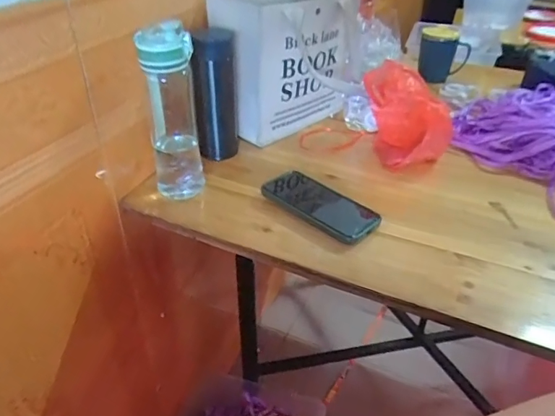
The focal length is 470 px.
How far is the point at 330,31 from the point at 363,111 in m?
0.16

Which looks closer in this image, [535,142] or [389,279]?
[389,279]

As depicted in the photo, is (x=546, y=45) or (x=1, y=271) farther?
(x=546, y=45)

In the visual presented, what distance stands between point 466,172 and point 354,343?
79.3 centimetres

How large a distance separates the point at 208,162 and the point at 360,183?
9.76 inches

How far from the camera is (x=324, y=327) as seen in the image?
1.39m

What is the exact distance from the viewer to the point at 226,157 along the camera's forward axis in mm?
779

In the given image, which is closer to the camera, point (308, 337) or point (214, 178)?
point (214, 178)

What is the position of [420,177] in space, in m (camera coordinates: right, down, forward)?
(0.222, -0.048, 0.728)

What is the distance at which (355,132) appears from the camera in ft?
2.79

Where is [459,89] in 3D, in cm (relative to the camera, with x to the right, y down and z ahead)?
(39.1, -25.6, 100.7)

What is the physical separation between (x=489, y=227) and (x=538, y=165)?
0.606 feet

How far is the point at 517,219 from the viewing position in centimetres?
64.1

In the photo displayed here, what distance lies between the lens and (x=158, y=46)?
0.57 meters

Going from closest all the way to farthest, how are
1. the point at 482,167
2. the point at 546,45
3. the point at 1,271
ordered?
the point at 1,271
the point at 482,167
the point at 546,45

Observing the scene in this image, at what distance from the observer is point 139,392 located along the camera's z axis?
3.278 ft

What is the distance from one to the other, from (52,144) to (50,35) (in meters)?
0.12

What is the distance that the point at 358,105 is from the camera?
3.016 ft

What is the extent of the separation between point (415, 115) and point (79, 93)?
0.48 metres

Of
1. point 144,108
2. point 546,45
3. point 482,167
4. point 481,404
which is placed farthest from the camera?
point 546,45

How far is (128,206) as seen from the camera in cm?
66.2

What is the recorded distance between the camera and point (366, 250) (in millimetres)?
586

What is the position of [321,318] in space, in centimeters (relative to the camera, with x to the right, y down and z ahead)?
(13.0, 32.7, 138.7)
